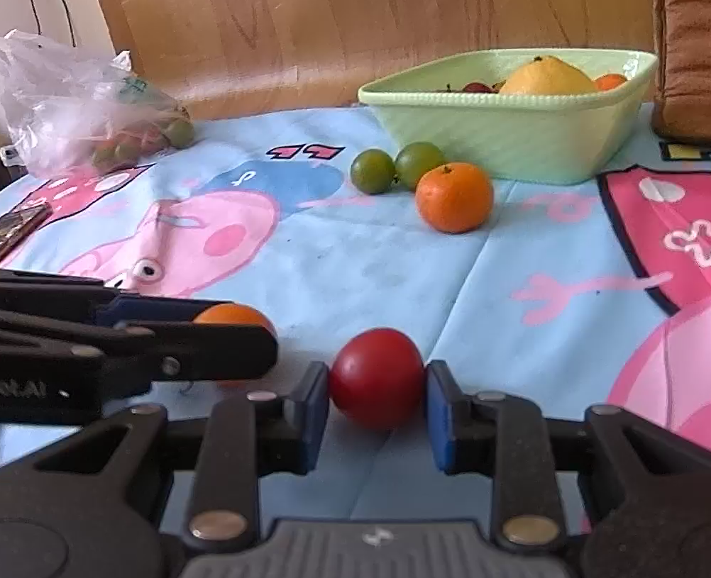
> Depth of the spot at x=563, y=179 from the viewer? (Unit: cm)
The spot at x=563, y=179 sits about 28 cm away.
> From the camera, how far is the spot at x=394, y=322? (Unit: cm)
Roughly 21 cm.
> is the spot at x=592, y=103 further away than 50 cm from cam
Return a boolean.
False
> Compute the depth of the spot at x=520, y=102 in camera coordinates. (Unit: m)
Around 0.25 m.
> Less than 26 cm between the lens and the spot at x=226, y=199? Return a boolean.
False
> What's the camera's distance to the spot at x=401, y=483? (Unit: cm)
The camera is 15 cm from the spot at x=401, y=483.
